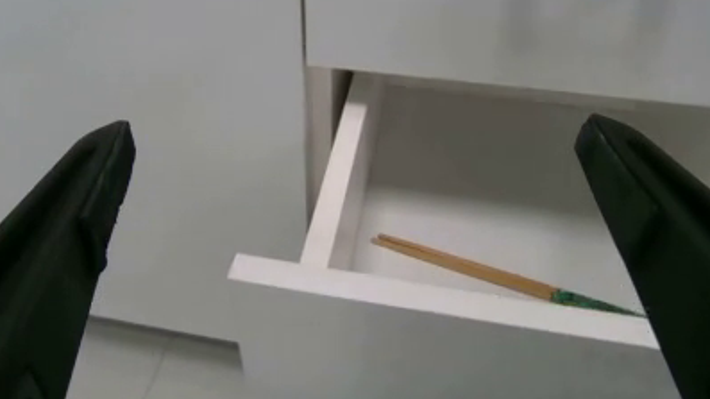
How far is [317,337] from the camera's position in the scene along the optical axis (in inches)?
13.46

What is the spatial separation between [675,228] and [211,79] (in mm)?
420

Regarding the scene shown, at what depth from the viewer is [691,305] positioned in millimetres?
97

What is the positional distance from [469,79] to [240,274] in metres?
0.232

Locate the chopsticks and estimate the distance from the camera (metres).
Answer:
(499,274), 0.535 metres

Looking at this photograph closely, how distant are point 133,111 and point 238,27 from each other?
0.142 meters

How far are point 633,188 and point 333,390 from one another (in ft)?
1.003

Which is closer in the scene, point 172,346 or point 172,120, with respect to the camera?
point 172,120

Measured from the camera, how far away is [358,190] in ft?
1.651

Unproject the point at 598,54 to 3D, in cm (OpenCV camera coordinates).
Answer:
(16.9, -10.2, 41.5)

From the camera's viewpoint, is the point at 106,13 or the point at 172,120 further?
the point at 172,120

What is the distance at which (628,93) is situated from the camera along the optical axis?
0.433m

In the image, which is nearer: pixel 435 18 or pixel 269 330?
pixel 269 330

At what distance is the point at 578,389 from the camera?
0.335m

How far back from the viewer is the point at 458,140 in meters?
0.653

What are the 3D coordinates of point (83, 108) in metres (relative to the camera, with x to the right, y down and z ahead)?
(-0.248, -0.083, 0.513)

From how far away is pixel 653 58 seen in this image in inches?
16.20

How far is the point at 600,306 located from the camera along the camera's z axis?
51.4 centimetres
